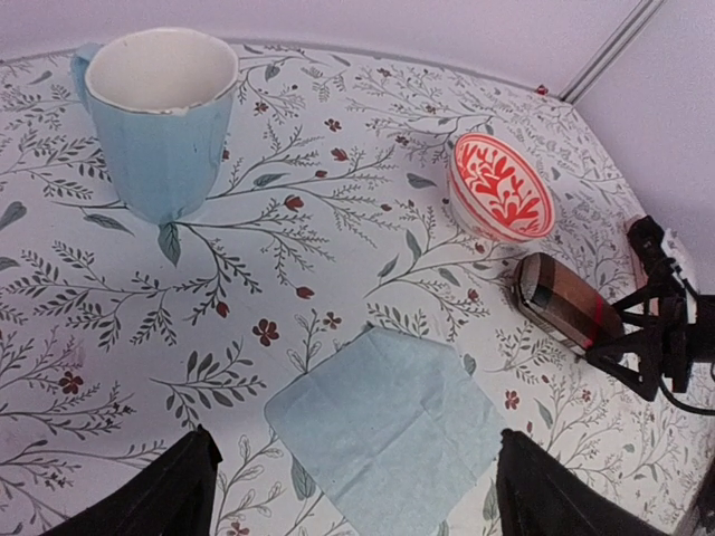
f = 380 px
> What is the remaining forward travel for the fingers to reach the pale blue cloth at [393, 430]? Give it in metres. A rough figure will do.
0.10 metres
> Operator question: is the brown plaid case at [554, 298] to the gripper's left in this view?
no
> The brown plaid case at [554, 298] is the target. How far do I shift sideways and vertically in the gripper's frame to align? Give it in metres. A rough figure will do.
0.17 metres to the right and 0.07 metres down
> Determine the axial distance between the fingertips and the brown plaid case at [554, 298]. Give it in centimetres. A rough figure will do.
19 centimetres
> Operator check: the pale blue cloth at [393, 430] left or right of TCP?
right
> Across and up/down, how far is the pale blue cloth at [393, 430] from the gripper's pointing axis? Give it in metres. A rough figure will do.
0.03 metres to the right and 0.11 metres down
